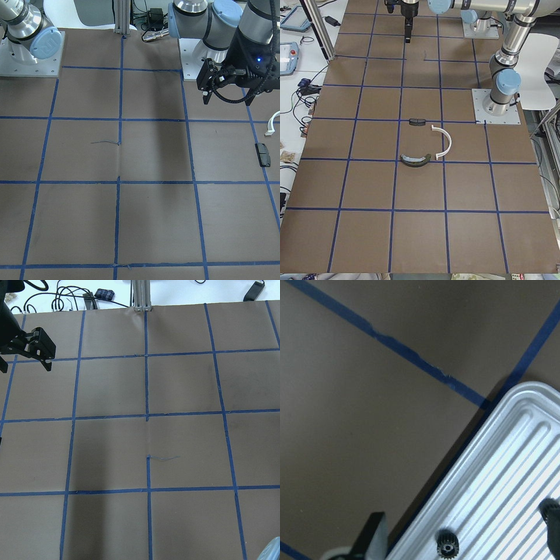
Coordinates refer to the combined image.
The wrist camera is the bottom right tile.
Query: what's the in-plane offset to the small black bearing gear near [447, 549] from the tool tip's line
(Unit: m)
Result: left: 0.010 metres, down: 0.081 metres
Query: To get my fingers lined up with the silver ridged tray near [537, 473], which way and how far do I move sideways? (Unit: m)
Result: right: 0.076 metres
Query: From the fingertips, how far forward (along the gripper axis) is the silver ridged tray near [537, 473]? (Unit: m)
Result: 0.098 metres
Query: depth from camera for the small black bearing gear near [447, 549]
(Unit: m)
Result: 0.267 metres
